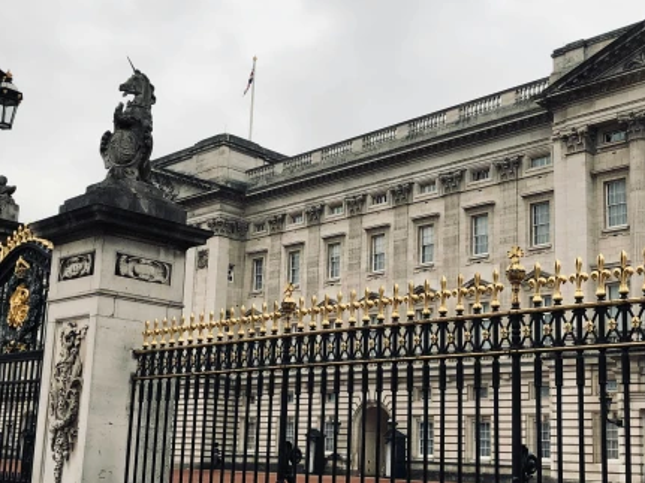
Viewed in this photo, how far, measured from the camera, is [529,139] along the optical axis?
42657mm

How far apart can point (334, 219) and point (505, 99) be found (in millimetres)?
12979

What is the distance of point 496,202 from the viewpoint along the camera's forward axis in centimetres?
4385

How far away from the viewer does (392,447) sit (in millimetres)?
6329

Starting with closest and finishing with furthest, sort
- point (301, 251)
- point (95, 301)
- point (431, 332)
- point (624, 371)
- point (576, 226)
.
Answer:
point (624, 371) → point (431, 332) → point (95, 301) → point (576, 226) → point (301, 251)

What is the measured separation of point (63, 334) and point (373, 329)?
385 cm

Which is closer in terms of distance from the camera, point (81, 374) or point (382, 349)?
point (382, 349)

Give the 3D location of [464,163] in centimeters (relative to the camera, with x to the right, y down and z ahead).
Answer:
(736, -401, 4567)

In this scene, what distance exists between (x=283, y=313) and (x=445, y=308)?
172 cm

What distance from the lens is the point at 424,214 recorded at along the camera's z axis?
4736cm

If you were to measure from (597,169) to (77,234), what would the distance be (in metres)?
32.7

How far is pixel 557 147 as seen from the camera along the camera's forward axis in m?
39.6

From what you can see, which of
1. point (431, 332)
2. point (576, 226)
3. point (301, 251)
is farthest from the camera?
point (301, 251)

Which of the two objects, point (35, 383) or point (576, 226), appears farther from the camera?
point (576, 226)

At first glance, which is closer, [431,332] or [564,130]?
[431,332]

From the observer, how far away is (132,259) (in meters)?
9.28

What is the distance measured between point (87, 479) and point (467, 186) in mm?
38567

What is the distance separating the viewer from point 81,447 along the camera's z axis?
28.2ft

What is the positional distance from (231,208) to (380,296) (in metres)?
51.0

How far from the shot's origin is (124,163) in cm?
969

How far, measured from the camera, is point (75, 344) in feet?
30.0

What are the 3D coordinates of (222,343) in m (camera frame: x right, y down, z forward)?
(-0.95, 0.97, 8.32)

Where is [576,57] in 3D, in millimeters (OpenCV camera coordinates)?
(11413, -8229, 39797)
